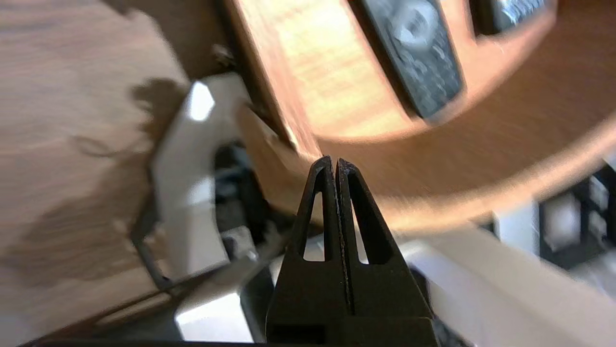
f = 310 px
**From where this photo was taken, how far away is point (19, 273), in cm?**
72.3

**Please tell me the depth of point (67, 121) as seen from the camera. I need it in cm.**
63.2

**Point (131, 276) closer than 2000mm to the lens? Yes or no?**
yes

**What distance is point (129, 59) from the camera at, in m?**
0.620

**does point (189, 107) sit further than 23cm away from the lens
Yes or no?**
yes

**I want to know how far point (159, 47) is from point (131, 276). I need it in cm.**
57.8

